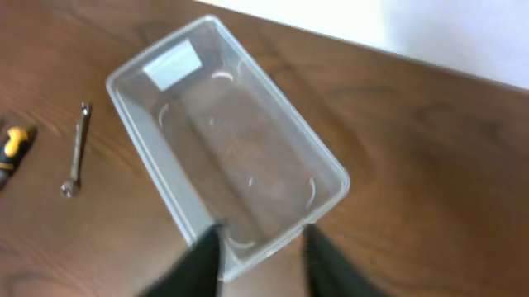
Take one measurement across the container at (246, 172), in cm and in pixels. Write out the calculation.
Actual size ≈ 32.7 cm
Edge pixels: (142, 52), (292, 238)
Apparent size = √((292 - 142)² + (238 - 52)²) = 239 px
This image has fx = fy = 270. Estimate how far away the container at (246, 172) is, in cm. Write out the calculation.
Depth = focal length · actual size / apparent size = 270 · 32.7 / 239 = 36.9 cm
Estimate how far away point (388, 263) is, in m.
0.34
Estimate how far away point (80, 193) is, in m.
0.43
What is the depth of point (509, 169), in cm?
36.2
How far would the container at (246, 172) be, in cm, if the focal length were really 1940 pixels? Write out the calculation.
Depth = focal length · actual size / apparent size = 1940 · 32.7 / 239 = 265.4 cm
